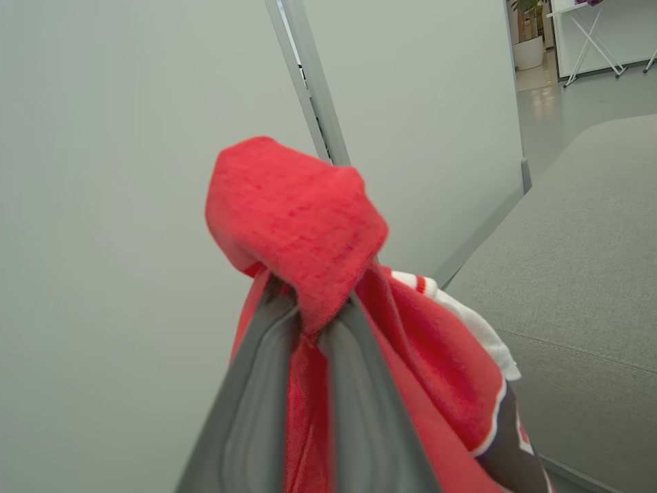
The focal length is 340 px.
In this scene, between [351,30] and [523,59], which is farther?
[523,59]

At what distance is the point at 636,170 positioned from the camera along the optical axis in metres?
0.772

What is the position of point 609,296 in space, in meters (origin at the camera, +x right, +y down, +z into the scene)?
(0.401, 0.071, 0.501)

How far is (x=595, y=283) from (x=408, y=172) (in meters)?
0.513

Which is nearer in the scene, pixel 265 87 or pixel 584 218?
pixel 265 87

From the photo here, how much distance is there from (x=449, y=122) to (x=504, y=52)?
0.460 metres

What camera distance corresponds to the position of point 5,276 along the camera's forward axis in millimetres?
382

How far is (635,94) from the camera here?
2686 mm

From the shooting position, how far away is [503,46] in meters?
1.211

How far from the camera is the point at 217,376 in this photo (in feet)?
1.998

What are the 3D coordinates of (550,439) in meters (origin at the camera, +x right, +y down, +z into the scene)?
(0.338, 0.293, 0.531)

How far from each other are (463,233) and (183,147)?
958 mm

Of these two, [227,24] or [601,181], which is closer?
[227,24]

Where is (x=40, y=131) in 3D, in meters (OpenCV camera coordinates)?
(-0.371, -0.149, 0.385)

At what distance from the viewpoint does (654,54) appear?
300.6cm

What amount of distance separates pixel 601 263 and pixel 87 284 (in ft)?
2.578

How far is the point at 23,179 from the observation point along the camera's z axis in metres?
0.381

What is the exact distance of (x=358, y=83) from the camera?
2.514 feet

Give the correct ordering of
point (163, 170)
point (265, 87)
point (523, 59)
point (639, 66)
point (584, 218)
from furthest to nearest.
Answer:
point (523, 59)
point (639, 66)
point (584, 218)
point (265, 87)
point (163, 170)

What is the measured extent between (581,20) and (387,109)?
3694 mm

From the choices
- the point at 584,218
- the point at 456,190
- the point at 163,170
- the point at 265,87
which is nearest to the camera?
the point at 163,170

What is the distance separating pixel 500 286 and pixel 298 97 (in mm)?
516

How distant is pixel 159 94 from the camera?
0.482 m
